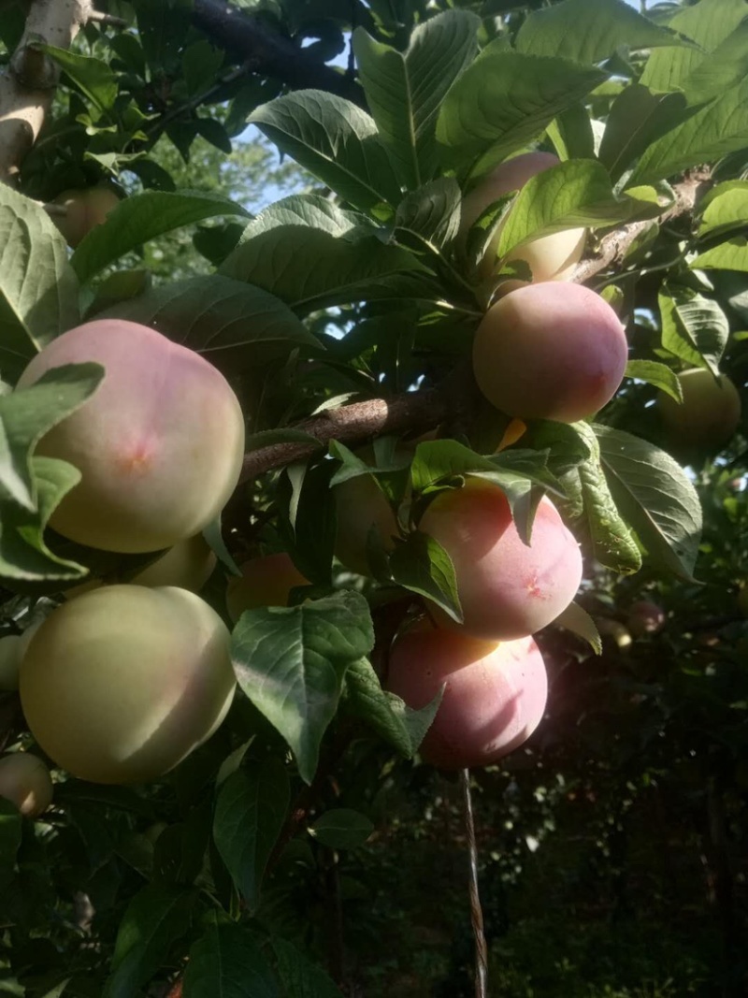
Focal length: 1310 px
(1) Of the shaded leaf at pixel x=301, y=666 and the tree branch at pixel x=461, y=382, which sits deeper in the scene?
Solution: The tree branch.
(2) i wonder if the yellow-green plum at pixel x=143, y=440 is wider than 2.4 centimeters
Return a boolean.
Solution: True
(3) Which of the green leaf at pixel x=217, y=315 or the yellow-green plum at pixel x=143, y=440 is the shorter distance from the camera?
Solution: The yellow-green plum.
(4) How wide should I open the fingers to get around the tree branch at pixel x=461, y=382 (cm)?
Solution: 1.2 centimeters.
